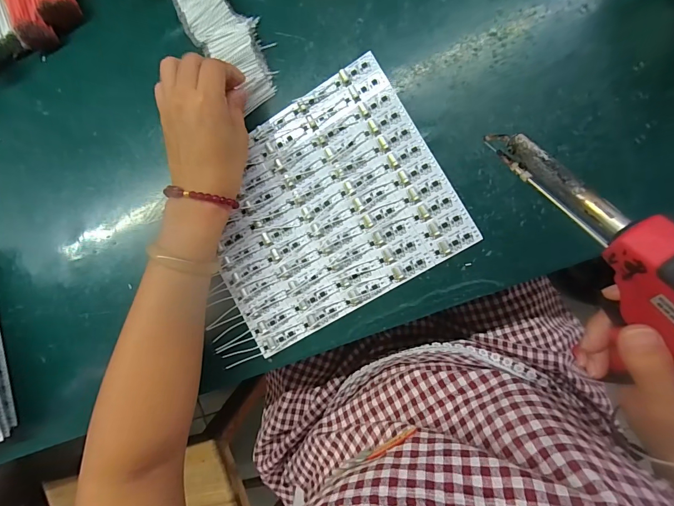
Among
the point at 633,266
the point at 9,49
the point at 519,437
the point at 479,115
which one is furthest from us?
the point at 9,49

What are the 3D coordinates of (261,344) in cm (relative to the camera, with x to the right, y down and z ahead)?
(-7.4, 9.0, 34.7)

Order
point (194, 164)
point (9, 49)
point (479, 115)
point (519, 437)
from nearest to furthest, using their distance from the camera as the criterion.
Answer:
1. point (519, 437)
2. point (194, 164)
3. point (479, 115)
4. point (9, 49)

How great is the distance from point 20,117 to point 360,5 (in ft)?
1.27

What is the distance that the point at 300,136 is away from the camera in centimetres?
33.8

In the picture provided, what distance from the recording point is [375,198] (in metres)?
0.33

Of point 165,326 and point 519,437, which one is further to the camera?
point 165,326

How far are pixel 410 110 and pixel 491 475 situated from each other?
0.927 feet

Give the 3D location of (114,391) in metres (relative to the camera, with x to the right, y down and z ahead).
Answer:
(-0.176, 0.110, 0.279)

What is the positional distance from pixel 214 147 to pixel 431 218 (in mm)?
193

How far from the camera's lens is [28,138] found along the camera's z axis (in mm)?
393

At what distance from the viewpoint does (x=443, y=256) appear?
1.042 feet

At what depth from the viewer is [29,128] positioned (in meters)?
0.39

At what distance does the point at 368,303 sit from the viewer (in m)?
0.33

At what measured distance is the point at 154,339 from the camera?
0.29m

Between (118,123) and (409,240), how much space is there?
1.065 ft

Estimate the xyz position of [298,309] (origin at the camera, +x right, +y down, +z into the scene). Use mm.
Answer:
(-37, 54, 342)

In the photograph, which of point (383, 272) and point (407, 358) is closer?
point (383, 272)

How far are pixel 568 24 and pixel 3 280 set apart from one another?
0.63 metres

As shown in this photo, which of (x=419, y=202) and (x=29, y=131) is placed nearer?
(x=419, y=202)

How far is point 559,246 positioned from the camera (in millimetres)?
304

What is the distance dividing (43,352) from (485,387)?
46.1cm

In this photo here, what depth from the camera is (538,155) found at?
22.4 centimetres
